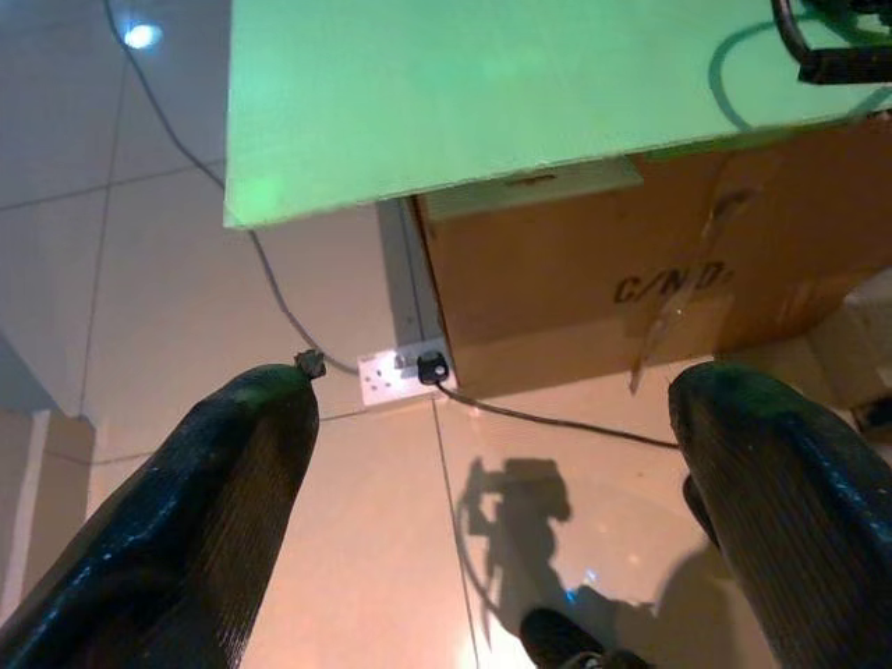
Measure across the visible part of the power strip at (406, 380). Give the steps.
True span ≈ 7.8 cm
Edges: (398, 347), (411, 398)
Apparent span = √((411 - 398)² + (398 - 347)²) = 53 px
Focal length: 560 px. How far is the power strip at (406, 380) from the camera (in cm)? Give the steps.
Depth = focal length · true span / apparent span = 560 · 7.8 / 53 = 82.4 cm
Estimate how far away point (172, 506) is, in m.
0.061
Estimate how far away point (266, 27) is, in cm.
33.0
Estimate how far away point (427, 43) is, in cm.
30.9
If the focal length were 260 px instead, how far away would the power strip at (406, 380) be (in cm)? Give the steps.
Depth = focal length · true span / apparent span = 260 · 7.8 / 53 = 38.3 cm
